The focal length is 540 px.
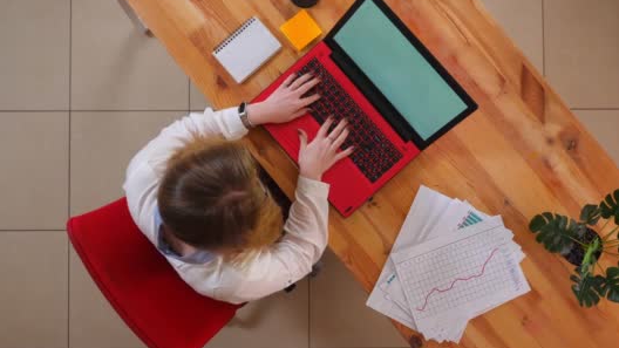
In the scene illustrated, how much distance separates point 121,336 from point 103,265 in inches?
44.2

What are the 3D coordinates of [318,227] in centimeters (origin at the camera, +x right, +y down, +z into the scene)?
(2, 12, 123)

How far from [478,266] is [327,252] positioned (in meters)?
0.83

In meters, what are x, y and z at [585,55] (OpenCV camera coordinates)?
(1.08, -0.46, 2.14)

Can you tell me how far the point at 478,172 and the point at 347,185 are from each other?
318mm

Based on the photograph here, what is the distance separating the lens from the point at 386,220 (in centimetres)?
129

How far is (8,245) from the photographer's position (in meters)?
2.03

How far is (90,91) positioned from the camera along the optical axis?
205cm

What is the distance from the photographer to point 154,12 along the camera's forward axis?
1279 mm

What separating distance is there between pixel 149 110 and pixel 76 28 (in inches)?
16.8

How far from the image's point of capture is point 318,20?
1.30m

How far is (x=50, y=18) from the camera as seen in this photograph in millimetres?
2058

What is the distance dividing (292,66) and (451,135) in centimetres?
41

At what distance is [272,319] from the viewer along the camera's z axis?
79.8 inches

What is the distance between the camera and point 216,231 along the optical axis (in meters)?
1.00

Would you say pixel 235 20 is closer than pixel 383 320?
Yes

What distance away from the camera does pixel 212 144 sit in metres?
1.08

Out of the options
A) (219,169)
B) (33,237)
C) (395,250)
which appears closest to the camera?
(219,169)

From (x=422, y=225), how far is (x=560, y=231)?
30cm

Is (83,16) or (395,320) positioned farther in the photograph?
(83,16)

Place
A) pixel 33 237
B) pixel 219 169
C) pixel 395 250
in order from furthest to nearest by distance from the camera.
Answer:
pixel 33 237
pixel 395 250
pixel 219 169

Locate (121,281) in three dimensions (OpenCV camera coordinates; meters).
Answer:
(-0.37, 0.21, 1.06)

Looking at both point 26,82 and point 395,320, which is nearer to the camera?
point 395,320
